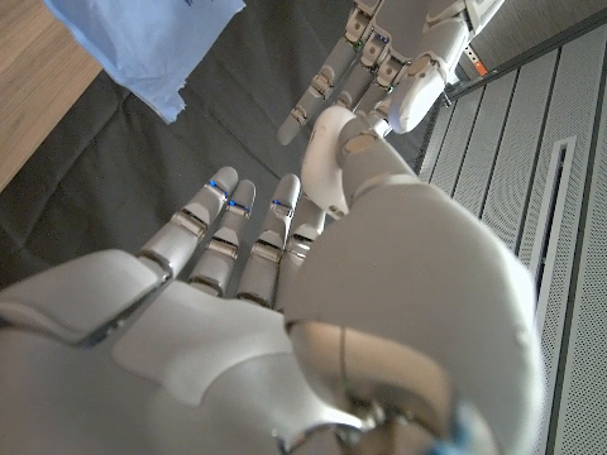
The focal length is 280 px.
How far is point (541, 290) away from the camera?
130.1 cm

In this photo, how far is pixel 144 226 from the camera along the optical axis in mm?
485

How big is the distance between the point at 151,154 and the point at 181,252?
0.48 metres

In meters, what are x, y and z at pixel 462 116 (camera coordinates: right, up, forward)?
(1.163, 0.757, 2.263)

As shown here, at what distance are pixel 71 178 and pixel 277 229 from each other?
0.47m

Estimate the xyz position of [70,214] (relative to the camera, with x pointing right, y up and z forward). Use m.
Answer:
(-0.382, 0.020, 0.420)

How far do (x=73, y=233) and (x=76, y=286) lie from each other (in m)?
0.49

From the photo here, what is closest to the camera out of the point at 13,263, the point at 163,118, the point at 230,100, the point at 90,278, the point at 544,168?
the point at 90,278

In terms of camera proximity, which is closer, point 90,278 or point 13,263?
point 90,278

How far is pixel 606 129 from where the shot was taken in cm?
146.9

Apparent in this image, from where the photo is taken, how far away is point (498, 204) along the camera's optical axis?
166.6 centimetres

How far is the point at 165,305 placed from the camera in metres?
0.07

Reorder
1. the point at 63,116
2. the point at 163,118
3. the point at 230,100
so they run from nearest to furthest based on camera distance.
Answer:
the point at 163,118, the point at 63,116, the point at 230,100

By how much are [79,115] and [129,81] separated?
40.1cm

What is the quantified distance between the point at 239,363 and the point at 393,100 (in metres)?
0.14

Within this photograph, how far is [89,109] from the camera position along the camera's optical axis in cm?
44.7

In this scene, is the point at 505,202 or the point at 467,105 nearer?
the point at 505,202

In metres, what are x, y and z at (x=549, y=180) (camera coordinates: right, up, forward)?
(1.195, 0.211, 1.532)

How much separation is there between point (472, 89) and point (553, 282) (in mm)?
1605

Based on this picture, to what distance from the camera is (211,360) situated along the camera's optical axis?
5.9 centimetres

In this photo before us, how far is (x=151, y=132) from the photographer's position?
1.657ft

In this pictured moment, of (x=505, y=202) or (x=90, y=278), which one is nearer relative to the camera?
(x=90, y=278)

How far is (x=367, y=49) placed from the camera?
23.3 centimetres
